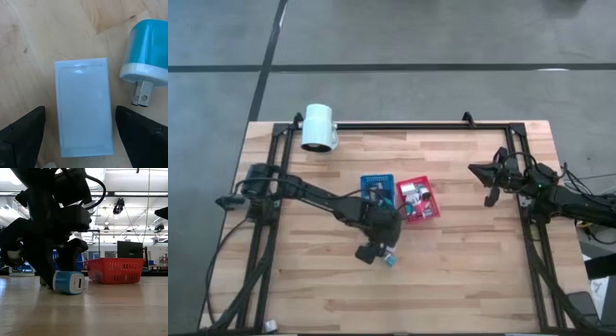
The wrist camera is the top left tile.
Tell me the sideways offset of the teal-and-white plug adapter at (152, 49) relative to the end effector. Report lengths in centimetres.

right 3.7 cm

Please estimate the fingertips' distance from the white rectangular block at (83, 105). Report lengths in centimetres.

~1.8 cm

